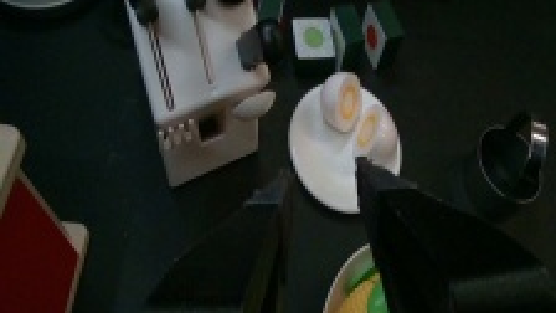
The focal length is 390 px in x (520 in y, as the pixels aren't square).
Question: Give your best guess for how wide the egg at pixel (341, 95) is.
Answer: 3.6 centimeters

